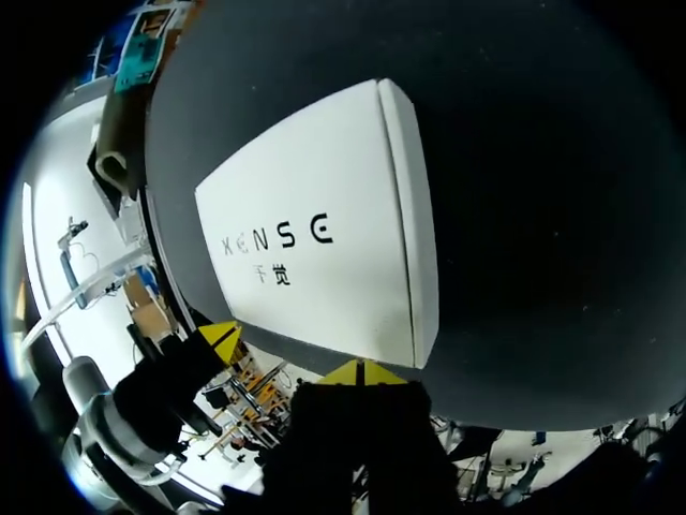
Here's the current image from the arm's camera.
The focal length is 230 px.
Q: Would you say the point at <511, 319> sits under 200 mm away from the camera? True or false?
A: true
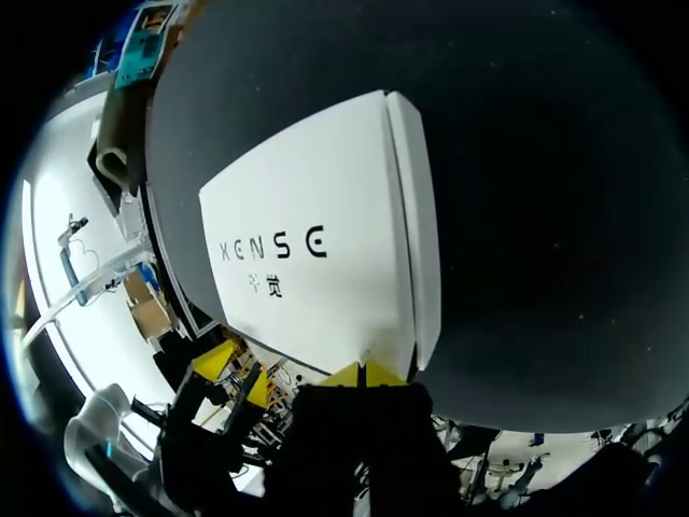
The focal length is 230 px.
Q: Would you say the point at <196, 312> sits under 1900 mm away from the camera? True or false?
A: true
